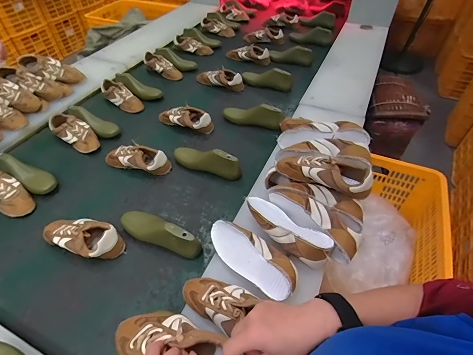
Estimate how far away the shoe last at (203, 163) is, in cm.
88.1
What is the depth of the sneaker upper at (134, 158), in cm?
90.9
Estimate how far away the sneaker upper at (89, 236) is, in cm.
71.7
